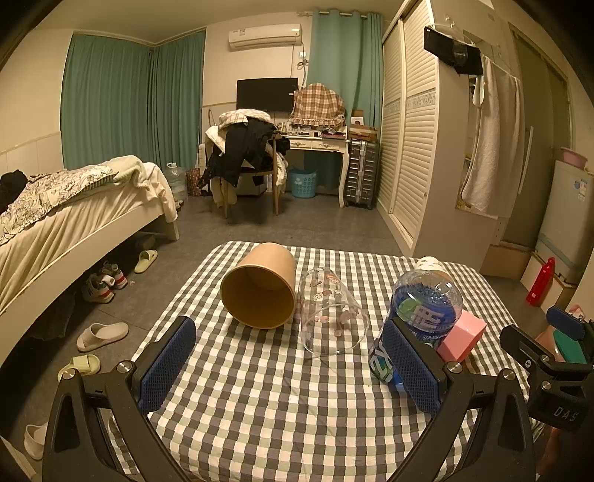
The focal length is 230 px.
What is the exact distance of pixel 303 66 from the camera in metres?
2.026

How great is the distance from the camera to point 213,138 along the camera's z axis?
1.548m

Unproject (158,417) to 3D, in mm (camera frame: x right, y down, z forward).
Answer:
(-126, 159, 151)

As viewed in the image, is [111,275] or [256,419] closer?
[256,419]

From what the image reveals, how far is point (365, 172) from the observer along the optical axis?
7.038 feet

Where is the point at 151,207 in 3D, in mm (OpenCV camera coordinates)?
(-871, -298, 1245)

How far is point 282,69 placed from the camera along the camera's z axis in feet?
6.814

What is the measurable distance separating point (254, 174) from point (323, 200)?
947mm

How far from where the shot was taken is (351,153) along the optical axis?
2086 millimetres

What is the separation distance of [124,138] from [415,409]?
3.577 meters

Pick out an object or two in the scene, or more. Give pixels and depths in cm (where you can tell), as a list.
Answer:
- clear glass cup [332,312]
- blue plastic cup [424,318]: 15.9 cm
- wardrobe [411,147]: 143.9 cm
- bed [73,208]
- checked tablecloth [259,389]: 19.9 cm
- white printed paper cup [431,265]

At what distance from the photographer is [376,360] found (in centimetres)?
21.2

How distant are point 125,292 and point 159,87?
321.4 centimetres

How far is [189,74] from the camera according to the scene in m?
2.243

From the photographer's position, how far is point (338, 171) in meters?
2.478

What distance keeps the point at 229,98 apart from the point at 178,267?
7.646ft

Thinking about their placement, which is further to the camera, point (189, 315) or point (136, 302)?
point (136, 302)
